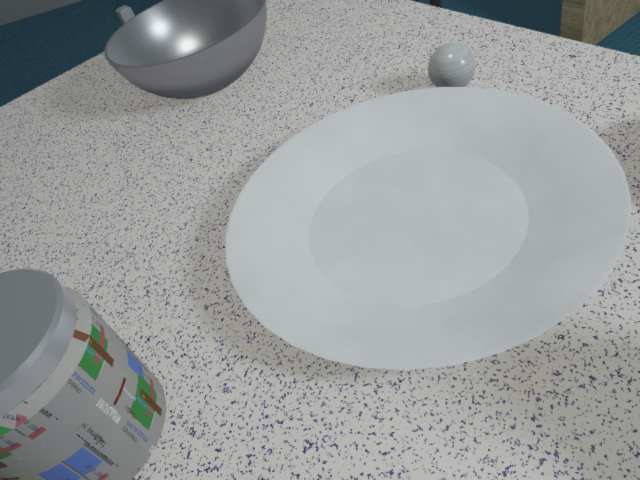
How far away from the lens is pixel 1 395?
8.70 inches

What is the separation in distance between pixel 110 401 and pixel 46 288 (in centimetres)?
6.2

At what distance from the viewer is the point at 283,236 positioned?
383 mm

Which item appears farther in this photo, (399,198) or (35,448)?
(399,198)

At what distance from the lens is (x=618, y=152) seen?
371 millimetres

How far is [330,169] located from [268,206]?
0.198 feet

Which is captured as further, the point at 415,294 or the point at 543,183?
the point at 543,183

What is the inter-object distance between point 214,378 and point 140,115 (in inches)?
14.23

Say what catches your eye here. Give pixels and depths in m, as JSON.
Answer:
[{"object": "plate", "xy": [428, 228], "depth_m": 0.361}]

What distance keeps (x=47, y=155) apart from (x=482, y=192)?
452 mm

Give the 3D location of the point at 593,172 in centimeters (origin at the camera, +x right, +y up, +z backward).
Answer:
(17.0, 4.2, -33.8)

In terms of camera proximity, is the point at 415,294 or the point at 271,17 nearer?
the point at 415,294

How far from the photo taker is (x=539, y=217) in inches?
13.43

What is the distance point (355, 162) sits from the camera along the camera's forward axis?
1.397 ft

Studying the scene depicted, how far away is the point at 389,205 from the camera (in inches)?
15.18

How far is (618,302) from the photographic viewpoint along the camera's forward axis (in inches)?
11.59

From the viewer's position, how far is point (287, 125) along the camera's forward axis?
498 millimetres

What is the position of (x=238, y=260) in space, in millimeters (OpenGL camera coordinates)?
(-54, -14, -359)
